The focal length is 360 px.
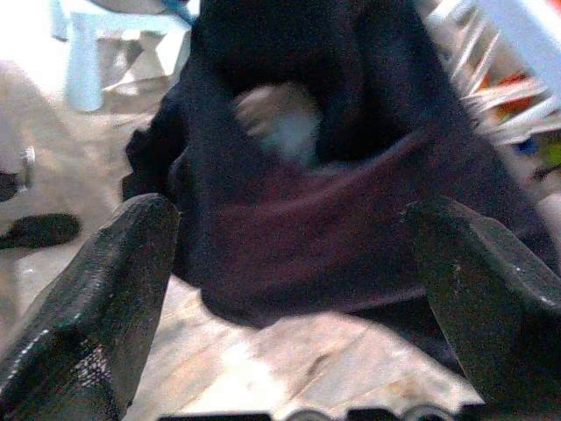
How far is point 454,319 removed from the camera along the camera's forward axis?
7.8 cm

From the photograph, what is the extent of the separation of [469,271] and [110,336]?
69 millimetres

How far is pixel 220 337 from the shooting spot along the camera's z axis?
2.619 ft

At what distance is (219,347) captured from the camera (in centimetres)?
78.9

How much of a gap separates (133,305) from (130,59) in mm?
1050

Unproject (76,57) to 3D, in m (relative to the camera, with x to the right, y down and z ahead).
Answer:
(-0.454, -0.326, 0.789)

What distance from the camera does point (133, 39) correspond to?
3.128ft

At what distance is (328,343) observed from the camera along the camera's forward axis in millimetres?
905

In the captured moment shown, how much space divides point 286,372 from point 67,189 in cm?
65.2

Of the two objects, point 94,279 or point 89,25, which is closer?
point 94,279

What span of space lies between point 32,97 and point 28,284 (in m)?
0.443

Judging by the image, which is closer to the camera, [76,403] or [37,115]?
[76,403]

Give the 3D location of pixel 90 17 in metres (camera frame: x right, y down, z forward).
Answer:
(-0.382, -0.376, 0.714)

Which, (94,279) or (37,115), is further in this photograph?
(37,115)

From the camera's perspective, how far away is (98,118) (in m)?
0.882

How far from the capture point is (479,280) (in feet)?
0.227

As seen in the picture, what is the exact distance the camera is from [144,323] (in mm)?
77

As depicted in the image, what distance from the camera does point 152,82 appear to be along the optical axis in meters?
0.989

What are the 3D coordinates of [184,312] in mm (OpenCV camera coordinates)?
(-214, 238, 785)
